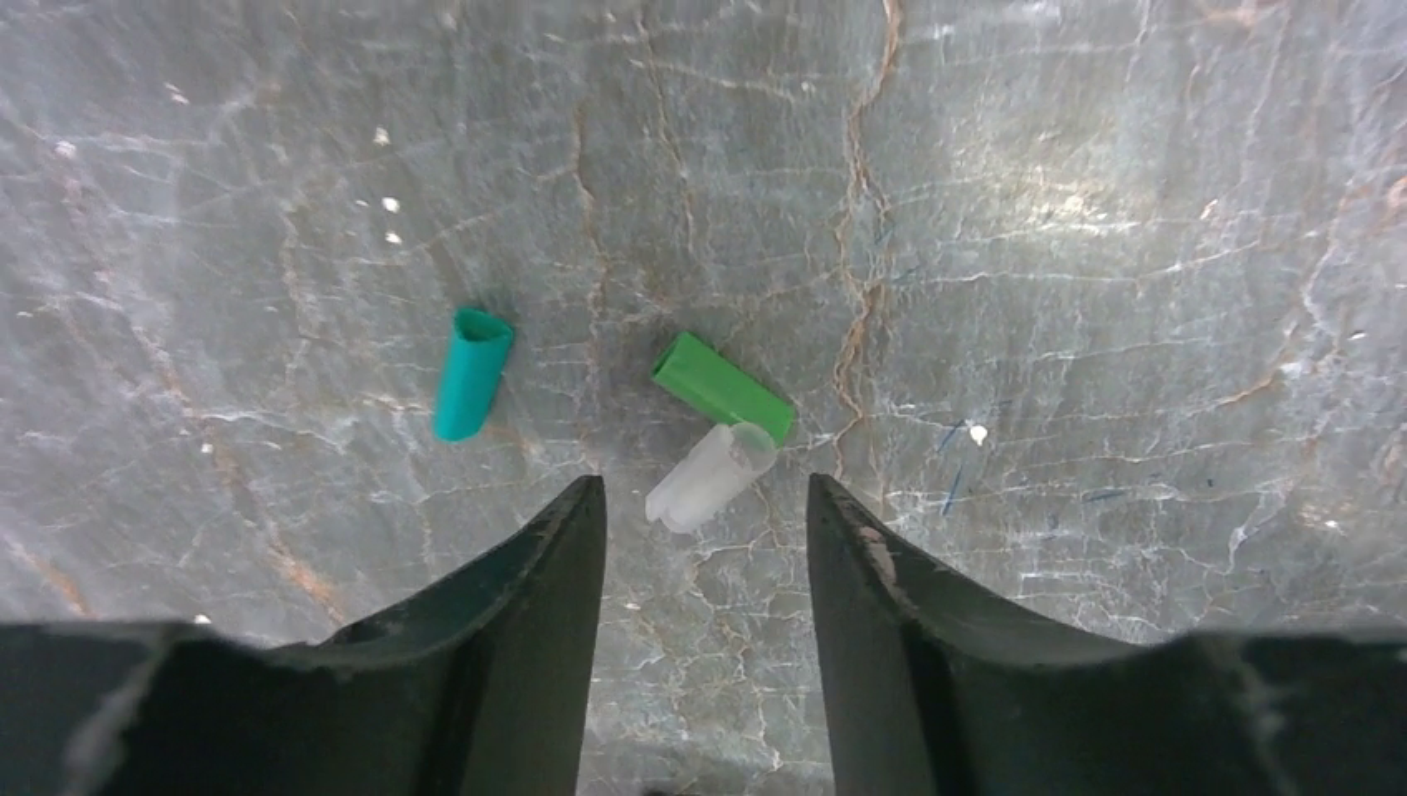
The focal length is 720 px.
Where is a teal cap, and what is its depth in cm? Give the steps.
Position in the image: (472, 373)
Edges: (442, 370), (497, 383)
Size in the image = sqrt((497 - 442)^2 + (383 - 370)^2) = 57 px
Physical size: about 1.2 cm
Depth = focal length * physical size / size in the image = 720 * 1.2 / 57 = 15.2 cm
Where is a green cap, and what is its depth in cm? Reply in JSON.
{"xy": [722, 387], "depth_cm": 14.9}
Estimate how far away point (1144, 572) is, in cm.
16.9
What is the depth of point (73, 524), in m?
0.22
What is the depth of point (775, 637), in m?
0.20
